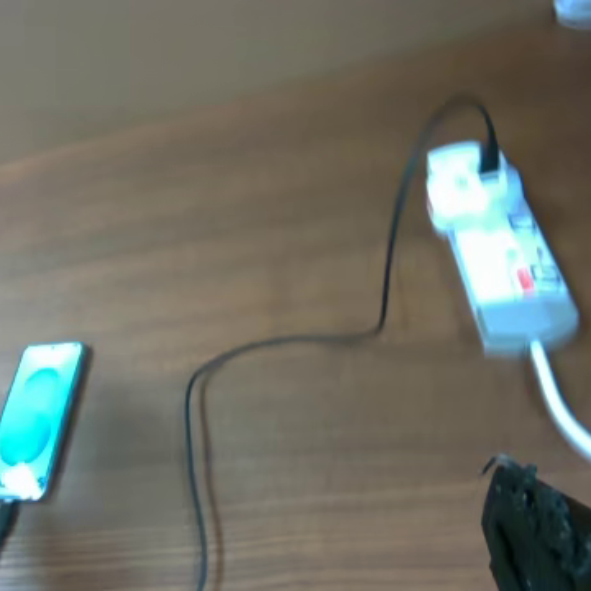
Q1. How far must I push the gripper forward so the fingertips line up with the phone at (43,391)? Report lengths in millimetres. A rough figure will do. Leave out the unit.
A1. 330

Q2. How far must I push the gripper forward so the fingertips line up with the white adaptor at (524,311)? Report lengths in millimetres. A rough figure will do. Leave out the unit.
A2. 276

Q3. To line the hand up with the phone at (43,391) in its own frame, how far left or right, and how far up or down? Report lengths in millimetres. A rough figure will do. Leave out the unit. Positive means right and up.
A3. -171, -210

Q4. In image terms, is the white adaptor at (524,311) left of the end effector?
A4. No.

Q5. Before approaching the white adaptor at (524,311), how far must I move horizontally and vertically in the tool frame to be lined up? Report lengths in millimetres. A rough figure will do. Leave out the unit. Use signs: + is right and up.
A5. 213, -100

